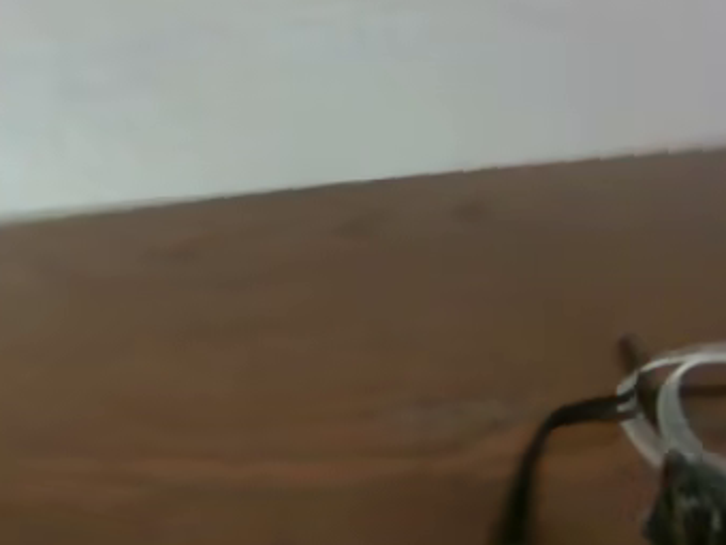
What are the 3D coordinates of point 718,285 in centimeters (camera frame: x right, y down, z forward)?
(21.8, 0.8, 45.4)

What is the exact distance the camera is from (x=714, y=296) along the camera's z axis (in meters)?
0.443

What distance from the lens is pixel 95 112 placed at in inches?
22.70

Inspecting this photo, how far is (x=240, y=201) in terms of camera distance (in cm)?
60.9

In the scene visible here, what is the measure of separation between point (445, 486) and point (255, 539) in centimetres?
8.9

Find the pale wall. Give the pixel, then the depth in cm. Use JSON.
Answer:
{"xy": [248, 35], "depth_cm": 56.1}

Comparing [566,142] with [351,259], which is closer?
[351,259]

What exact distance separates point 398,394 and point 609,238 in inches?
8.95

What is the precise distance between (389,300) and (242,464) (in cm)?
16.5

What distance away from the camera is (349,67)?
588 mm

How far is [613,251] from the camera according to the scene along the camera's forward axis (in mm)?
498

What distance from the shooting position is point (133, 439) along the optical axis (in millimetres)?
356

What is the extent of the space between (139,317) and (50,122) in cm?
23.3

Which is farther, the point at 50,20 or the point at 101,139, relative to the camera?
the point at 101,139

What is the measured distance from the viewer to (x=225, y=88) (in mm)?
579

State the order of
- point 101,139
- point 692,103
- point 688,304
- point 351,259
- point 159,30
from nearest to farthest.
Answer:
point 688,304 < point 351,259 < point 159,30 < point 101,139 < point 692,103

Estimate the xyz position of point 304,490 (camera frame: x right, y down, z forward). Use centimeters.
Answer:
(-2.8, 10.2, 32.1)

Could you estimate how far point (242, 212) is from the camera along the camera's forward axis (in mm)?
591
